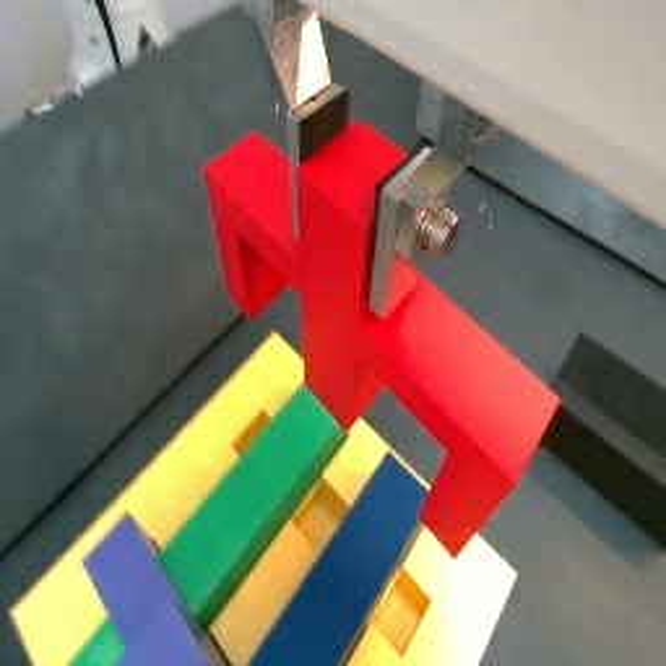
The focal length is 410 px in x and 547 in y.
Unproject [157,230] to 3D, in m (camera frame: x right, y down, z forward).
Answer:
(-0.158, -0.075, 0.383)

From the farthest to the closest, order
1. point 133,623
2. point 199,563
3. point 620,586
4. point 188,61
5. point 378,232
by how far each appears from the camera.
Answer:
point 188,61, point 620,586, point 199,563, point 133,623, point 378,232

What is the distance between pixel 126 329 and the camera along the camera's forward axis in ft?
1.205

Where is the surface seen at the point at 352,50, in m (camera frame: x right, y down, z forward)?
(0.035, -0.270, 0.511)

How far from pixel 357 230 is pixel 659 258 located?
1.626 ft

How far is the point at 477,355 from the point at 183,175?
0.343m

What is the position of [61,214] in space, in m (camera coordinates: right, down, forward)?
(-0.223, -0.077, 0.340)

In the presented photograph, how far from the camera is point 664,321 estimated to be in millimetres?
432

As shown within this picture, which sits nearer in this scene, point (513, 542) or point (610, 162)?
point (610, 162)

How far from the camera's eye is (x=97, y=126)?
356 mm

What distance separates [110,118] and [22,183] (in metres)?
0.084

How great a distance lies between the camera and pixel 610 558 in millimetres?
318

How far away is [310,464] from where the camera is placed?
10.85 inches

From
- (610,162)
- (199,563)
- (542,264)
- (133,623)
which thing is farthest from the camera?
(542,264)

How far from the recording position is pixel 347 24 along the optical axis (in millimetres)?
85

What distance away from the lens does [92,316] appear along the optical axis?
1.157ft

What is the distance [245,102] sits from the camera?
1.428 feet

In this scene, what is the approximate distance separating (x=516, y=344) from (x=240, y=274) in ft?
1.053

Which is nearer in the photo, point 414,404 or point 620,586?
point 414,404

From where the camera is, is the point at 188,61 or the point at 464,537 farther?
the point at 188,61

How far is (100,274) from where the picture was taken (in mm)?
357

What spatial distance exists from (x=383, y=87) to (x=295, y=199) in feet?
1.517

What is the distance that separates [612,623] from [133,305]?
43.2cm
